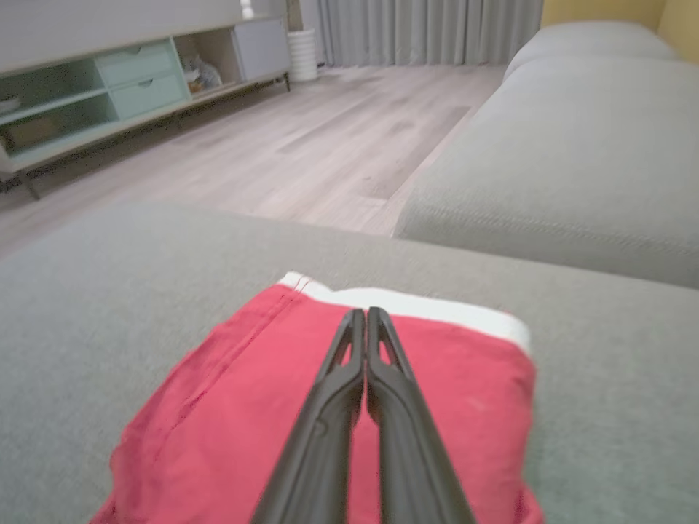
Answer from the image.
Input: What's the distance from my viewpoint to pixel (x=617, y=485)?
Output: ~14.2 cm
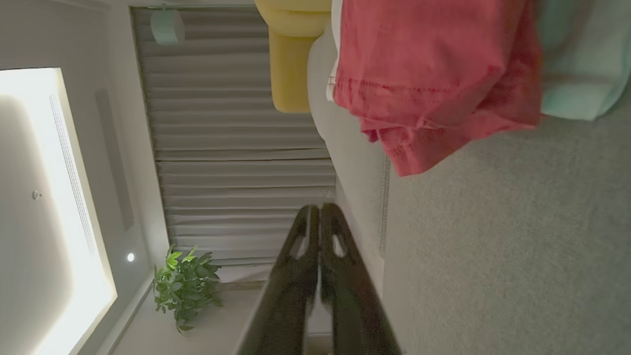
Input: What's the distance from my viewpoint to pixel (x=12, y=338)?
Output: ~219.1 cm
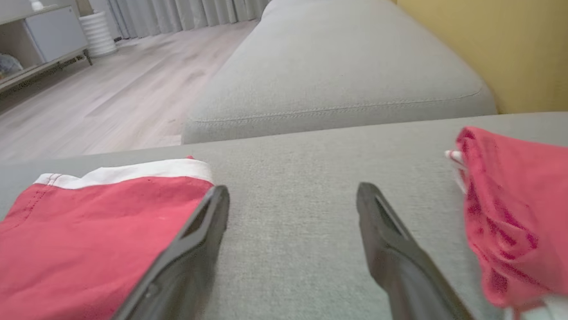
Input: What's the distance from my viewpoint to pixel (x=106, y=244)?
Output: ~19.9 cm
